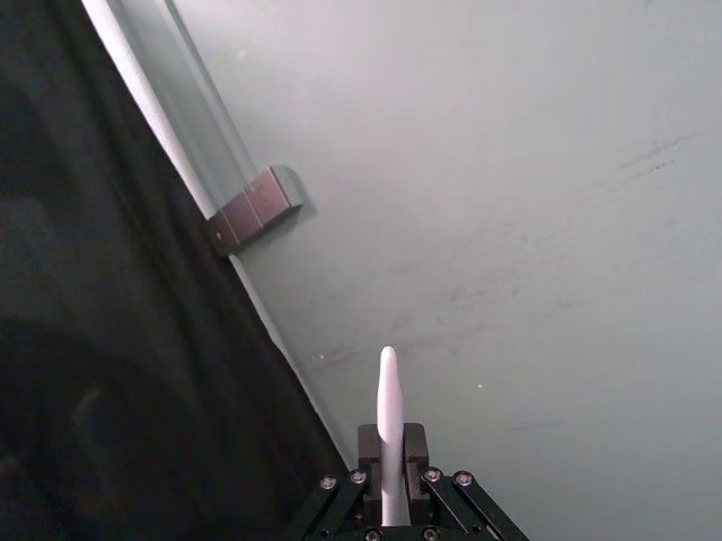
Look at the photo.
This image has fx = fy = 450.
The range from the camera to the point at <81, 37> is 0.956 m.
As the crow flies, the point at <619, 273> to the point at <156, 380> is 0.870 m.
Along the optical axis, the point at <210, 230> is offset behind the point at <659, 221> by 0.427 m.
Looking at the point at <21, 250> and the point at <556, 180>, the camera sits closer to the point at <556, 180>.
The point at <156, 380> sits 0.919 m from the camera.
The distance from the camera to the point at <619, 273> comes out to 0.604 m.
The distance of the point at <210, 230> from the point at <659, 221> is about 0.834 m.
